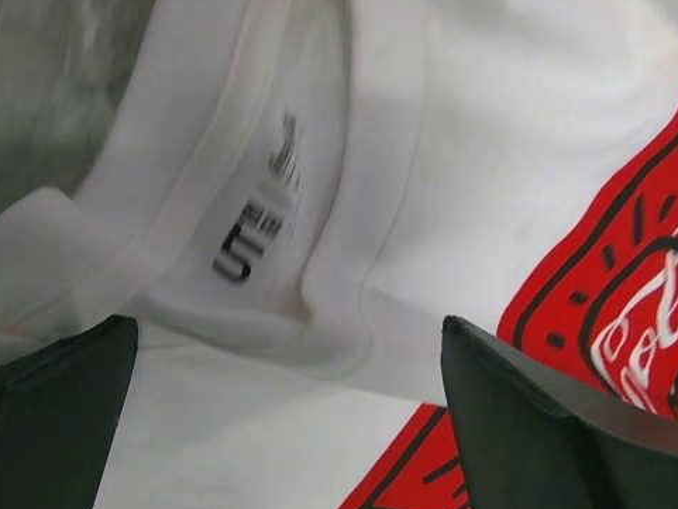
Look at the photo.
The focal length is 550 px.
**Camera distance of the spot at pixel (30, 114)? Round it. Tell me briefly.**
Roughly 5 inches.

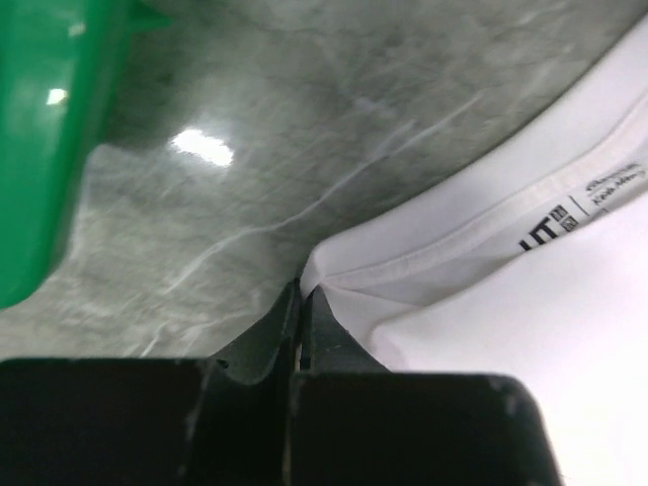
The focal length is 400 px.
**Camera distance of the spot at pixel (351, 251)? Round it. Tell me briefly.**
Roughly 6 inches.

